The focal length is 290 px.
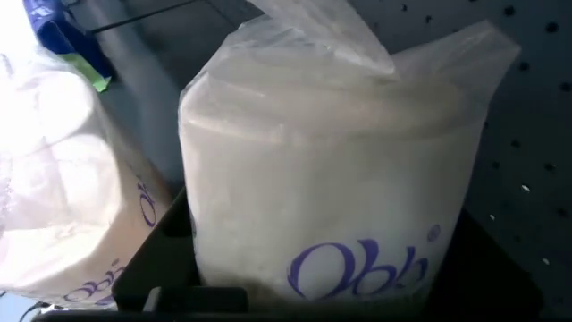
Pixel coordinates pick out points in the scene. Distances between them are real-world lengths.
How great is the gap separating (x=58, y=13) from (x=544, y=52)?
0.524 meters

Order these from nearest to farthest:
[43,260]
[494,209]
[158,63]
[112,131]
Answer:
[43,260]
[112,131]
[494,209]
[158,63]

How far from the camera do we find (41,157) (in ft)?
0.487

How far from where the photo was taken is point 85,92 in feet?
0.600

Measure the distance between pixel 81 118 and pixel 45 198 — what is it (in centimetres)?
5.3

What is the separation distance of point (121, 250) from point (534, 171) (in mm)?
272

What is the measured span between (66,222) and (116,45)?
53.2 centimetres

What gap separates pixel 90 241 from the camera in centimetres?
13.2

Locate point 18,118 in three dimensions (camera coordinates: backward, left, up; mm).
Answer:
(-162, 148, 24)

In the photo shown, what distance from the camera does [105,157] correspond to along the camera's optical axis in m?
0.156

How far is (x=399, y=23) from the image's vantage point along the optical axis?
281mm

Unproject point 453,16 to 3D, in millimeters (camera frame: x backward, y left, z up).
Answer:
(-233, -137, 117)

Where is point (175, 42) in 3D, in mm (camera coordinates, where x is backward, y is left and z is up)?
(-558, 207, 229)

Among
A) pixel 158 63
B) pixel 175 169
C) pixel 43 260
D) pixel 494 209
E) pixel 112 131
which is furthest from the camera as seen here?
pixel 158 63

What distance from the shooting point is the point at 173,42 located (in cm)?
55.8

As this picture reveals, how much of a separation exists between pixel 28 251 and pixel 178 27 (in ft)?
1.877

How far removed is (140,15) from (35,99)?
529 millimetres

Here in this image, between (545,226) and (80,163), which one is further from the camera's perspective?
(545,226)

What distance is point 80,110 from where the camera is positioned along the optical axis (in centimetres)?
17.3

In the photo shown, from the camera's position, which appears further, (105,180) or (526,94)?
(526,94)

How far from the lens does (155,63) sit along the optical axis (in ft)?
1.682

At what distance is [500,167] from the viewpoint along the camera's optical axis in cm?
22.6

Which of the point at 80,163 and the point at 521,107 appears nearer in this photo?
the point at 80,163
